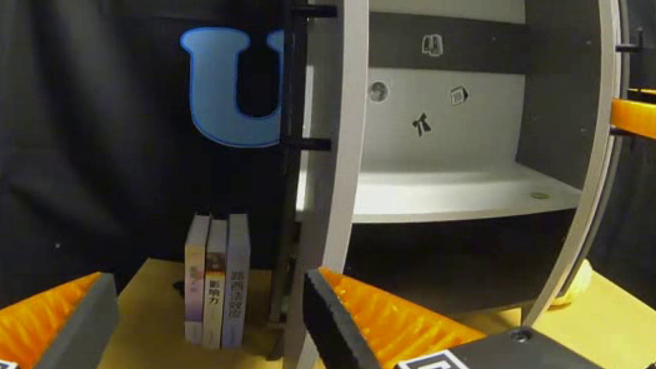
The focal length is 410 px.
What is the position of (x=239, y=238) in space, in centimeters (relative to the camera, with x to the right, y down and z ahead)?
(-14.4, 10.6, 66.6)

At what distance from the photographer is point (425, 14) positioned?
0.715m

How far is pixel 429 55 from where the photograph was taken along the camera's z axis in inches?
29.33

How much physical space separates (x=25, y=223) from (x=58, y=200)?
0.394 feet

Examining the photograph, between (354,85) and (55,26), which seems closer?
(354,85)

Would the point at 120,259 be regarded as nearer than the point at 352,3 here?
No

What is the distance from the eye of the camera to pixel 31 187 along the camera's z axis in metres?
0.757

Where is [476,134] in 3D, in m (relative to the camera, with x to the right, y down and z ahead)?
(0.324, -0.101, 0.820)

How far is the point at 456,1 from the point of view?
28.14 inches

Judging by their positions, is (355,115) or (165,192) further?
(165,192)

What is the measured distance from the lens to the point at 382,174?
74.3 cm

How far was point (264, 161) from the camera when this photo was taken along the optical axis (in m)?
0.964

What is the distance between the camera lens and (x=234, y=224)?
71.1 cm

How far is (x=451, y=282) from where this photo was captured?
73.7 centimetres

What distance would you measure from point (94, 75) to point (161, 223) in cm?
44.8

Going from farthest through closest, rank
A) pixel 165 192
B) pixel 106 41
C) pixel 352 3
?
pixel 165 192, pixel 106 41, pixel 352 3

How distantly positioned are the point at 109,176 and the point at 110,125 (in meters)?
0.146

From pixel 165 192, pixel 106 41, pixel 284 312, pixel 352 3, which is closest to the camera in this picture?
pixel 352 3

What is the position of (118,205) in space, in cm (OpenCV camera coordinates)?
(-50.2, 7.9, 88.6)

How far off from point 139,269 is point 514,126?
38.92 inches

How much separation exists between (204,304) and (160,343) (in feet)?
0.459

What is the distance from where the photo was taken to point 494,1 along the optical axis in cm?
72.3

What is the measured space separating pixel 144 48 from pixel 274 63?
0.309 meters
